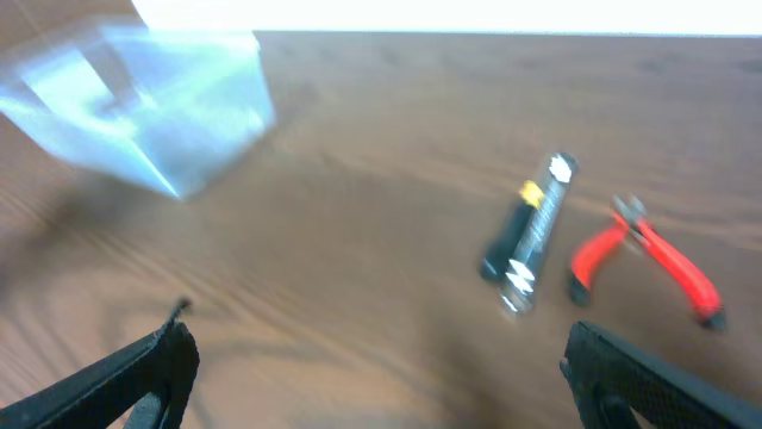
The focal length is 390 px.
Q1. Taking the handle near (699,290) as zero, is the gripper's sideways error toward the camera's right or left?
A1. left

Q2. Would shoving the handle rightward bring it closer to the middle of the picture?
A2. no

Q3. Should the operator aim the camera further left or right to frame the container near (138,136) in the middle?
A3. left

